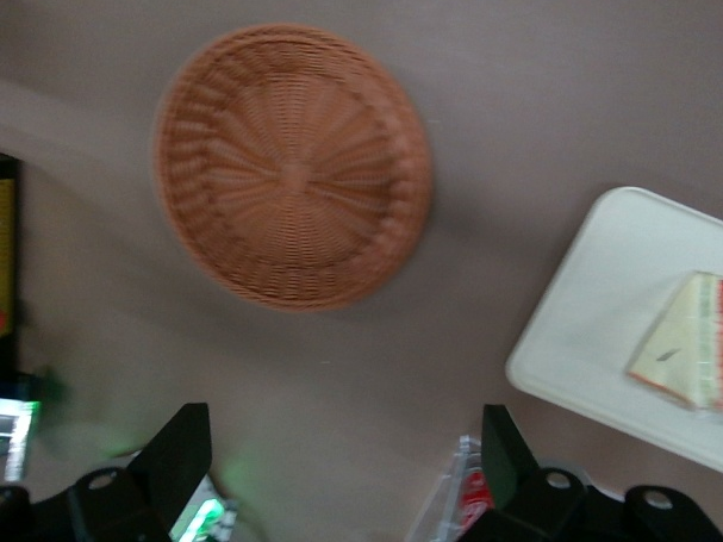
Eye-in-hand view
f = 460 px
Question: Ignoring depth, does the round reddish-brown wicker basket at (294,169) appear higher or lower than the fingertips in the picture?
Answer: Higher

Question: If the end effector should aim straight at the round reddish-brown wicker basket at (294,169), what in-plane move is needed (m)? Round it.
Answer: Left: 0.09 m; up: 0.10 m

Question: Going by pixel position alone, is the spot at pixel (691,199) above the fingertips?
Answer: Yes

